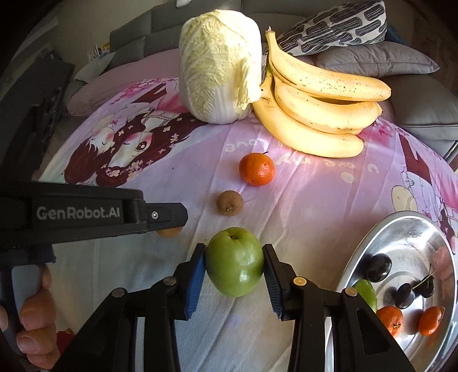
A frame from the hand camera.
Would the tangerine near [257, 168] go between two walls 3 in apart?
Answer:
yes
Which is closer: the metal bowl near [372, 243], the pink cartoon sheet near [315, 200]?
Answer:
metal bowl
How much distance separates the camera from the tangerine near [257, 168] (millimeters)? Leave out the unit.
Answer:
170
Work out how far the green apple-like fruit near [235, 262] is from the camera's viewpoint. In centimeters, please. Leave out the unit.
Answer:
9.5
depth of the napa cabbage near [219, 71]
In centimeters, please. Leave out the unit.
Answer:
15.0
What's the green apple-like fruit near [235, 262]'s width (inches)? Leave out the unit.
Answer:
1.4
